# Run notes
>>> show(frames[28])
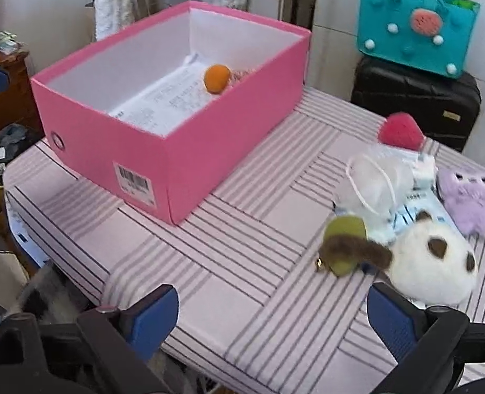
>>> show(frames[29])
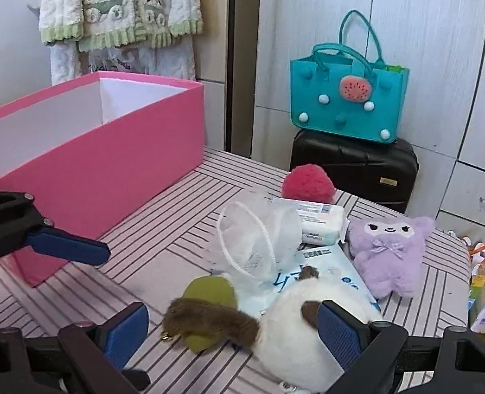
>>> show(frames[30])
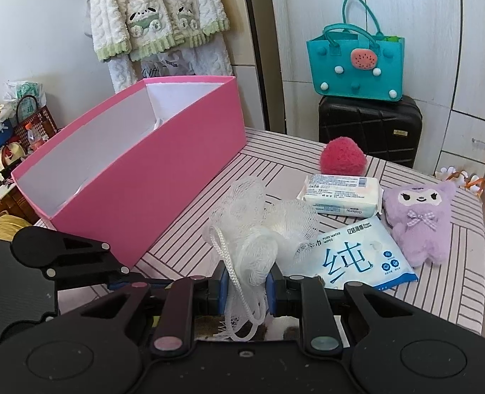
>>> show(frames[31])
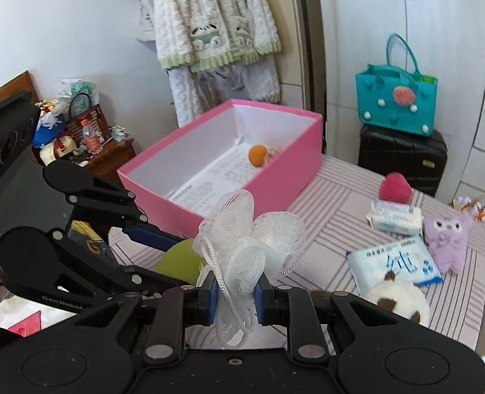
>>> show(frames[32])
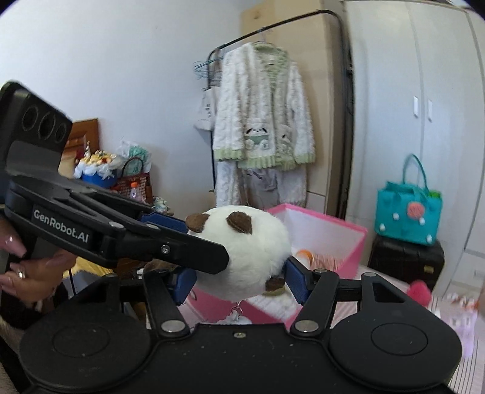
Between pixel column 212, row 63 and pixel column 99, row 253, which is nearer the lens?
Pixel column 99, row 253
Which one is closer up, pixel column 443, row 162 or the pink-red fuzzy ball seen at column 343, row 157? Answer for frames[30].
The pink-red fuzzy ball seen at column 343, row 157
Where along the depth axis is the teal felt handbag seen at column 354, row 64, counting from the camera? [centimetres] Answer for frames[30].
66.5 cm
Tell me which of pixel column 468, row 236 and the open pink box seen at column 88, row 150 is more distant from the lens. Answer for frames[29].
Pixel column 468, row 236
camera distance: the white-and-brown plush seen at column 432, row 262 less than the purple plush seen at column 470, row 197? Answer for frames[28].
Yep
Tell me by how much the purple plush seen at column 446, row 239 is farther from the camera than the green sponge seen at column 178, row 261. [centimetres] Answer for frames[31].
7.5 cm
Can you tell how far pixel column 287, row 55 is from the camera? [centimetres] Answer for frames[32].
97.7 cm
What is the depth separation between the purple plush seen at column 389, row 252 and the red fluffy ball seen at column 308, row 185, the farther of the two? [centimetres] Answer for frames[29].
10.1 cm
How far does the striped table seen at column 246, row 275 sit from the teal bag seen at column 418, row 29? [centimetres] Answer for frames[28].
79.6 cm
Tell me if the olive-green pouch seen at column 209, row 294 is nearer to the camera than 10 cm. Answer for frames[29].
Nope
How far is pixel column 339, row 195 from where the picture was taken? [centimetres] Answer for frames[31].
41.8 cm
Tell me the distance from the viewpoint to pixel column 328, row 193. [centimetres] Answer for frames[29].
37.3 cm
